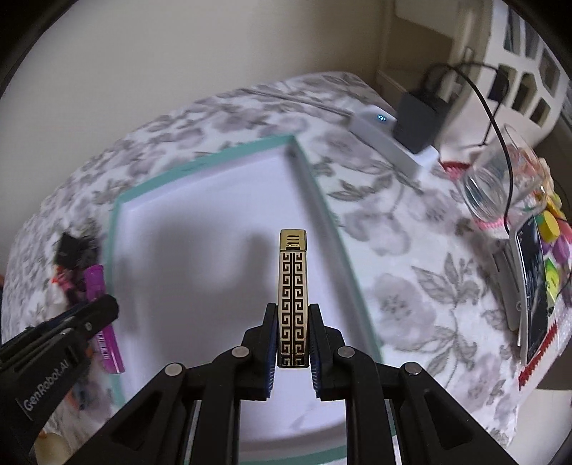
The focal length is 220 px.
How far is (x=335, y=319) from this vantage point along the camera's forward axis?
0.544ft

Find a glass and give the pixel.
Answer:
(497, 182)

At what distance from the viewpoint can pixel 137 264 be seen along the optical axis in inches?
7.81

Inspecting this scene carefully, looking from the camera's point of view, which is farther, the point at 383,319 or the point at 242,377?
the point at 383,319

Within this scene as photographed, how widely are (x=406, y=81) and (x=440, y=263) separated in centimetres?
41.2

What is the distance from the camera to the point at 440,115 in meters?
0.14

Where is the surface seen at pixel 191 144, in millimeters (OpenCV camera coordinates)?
(-140, -153, 265)

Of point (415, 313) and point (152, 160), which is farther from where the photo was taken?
point (152, 160)

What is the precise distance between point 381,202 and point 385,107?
0.689ft

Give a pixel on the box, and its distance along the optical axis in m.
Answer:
(205, 161), 0.214 m

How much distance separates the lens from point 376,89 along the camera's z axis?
0.39 m

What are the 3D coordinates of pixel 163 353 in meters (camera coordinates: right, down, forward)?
(-0.116, 0.093, 0.162)

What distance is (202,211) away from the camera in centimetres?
21.5

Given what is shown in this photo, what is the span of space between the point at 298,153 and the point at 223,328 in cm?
18.7

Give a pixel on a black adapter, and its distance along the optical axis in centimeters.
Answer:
[397, 137], 20.1 centimeters

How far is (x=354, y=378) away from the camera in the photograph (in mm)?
62

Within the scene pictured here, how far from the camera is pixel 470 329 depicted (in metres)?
0.15

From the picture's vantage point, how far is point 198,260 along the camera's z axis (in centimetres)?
19.4

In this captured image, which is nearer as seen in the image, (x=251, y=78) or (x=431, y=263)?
(x=431, y=263)

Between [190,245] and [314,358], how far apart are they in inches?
6.67

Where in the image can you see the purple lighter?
[109, 350]
